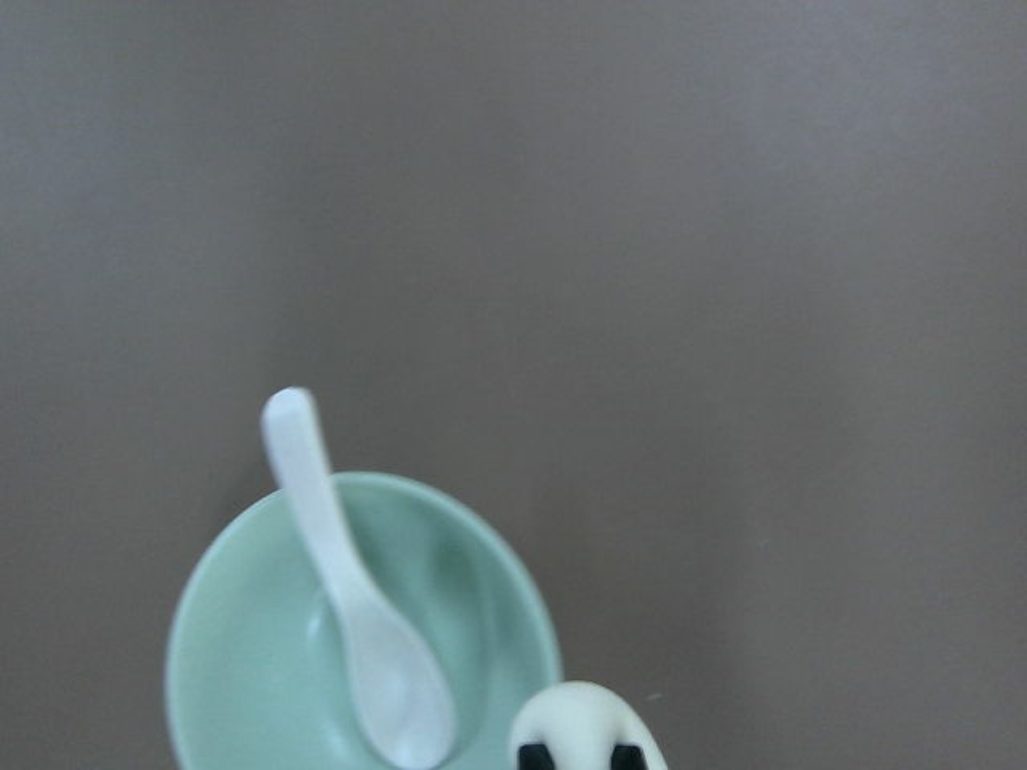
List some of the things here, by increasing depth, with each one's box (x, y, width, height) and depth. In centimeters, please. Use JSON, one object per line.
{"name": "light green bowl", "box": [165, 473, 397, 297], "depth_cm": 26.9}
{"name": "white spoon", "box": [262, 388, 194, 382], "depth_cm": 27.5}

